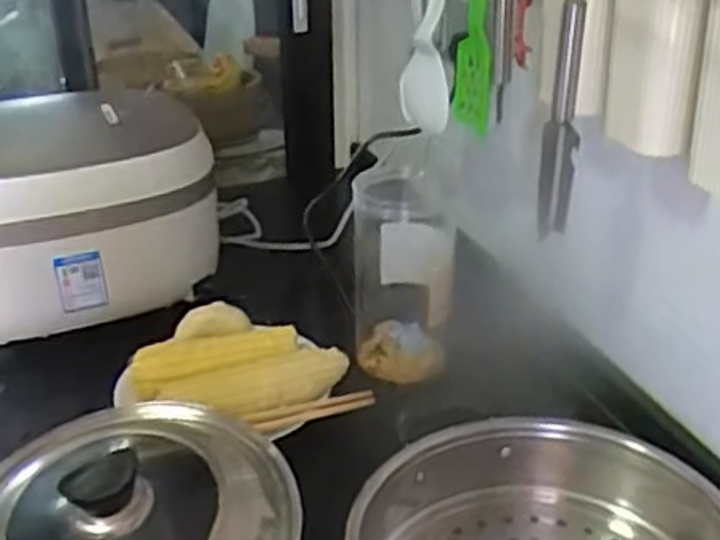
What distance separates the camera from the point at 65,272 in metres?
0.910

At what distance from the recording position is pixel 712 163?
22.72 inches

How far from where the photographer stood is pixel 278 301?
3.518 feet

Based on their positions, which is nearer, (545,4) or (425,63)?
(545,4)

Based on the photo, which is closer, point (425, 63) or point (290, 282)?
point (425, 63)

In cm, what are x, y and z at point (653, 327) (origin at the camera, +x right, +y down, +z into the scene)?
(25.2, 4.9, 76.3)

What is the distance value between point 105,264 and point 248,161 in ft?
3.822

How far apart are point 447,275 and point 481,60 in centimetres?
22.1

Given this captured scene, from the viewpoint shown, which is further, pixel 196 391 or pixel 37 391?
pixel 37 391

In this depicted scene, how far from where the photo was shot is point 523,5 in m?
0.720

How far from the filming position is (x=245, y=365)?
32.66 inches

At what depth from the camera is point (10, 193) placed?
2.810 feet

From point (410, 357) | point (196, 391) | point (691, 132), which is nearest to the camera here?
point (691, 132)

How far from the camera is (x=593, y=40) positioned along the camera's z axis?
2.197ft

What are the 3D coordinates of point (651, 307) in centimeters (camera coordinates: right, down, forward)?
(24.9, 3.2, 76.0)

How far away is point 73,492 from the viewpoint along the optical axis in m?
0.642

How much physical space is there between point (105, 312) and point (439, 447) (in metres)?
0.424

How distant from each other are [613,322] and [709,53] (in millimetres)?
304

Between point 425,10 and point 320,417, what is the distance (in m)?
0.396

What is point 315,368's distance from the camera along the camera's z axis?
81.6 centimetres

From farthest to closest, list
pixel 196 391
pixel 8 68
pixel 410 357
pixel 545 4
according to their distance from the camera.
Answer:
1. pixel 8 68
2. pixel 410 357
3. pixel 196 391
4. pixel 545 4

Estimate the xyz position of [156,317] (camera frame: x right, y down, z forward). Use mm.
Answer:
(-219, 51, 981)

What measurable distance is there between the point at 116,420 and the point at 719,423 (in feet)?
1.642
